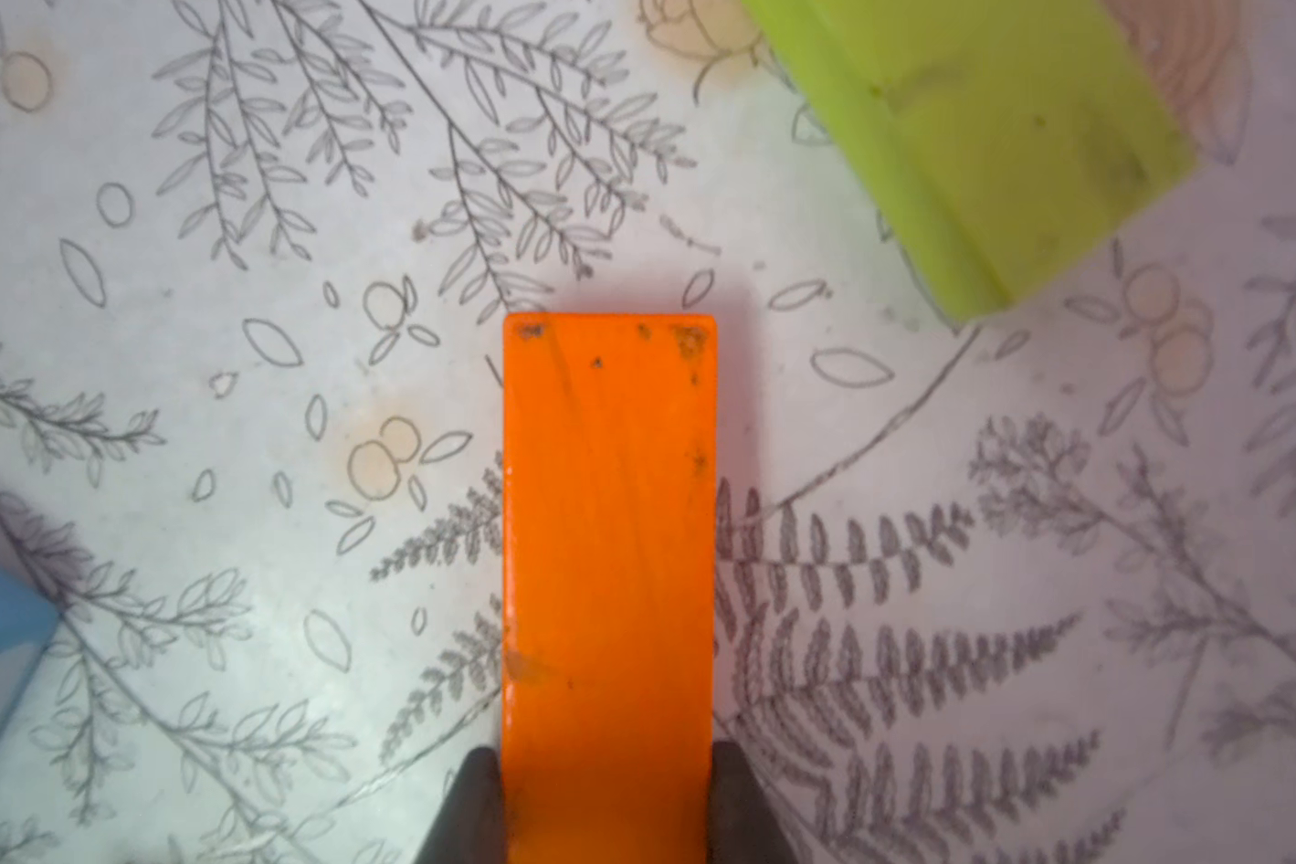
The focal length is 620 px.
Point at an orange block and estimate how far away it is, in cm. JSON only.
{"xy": [606, 519], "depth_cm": 8.2}
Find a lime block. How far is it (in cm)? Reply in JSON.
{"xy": [957, 80], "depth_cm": 7.9}
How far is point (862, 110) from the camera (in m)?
0.083
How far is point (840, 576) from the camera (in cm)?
9.7
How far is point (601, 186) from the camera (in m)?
0.095
